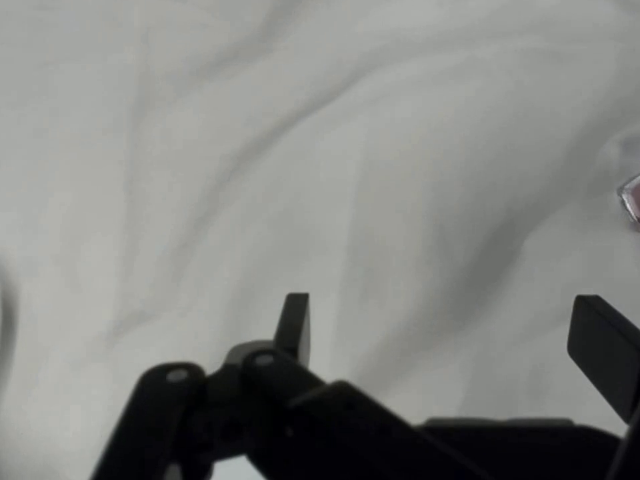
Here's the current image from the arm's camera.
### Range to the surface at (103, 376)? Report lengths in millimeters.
288mm.

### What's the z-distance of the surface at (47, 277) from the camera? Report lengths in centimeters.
Looks like 28.6cm.

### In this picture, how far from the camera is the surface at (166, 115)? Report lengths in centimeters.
Somewhere near 26.8cm.

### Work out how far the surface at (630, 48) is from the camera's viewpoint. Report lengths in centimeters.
It's 22.8cm away.

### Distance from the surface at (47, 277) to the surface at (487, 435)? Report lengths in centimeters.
Roughly 27.0cm.

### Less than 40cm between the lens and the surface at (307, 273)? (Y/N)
Y.

